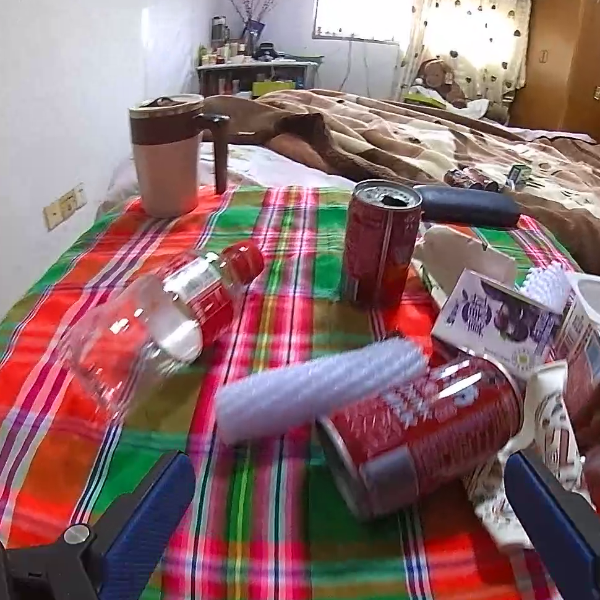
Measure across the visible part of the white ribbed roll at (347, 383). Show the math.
Actual size ≈ 11.3 cm
Opposite edges: (215, 418), (428, 362)
Size in the image = √((428 − 215)² + (418 − 362)²) = 220 px
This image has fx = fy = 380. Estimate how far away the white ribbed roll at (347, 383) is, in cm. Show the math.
Distance from the camera = focal length × actual size / size in the image = 380 × 11.3 / 220 = 19.5 cm
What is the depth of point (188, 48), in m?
1.57
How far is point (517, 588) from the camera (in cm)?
13.6
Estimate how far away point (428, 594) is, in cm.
13.5
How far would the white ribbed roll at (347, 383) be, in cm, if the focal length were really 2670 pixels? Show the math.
Distance from the camera = focal length × actual size / size in the image = 2670 × 11.3 / 220 = 137.1 cm
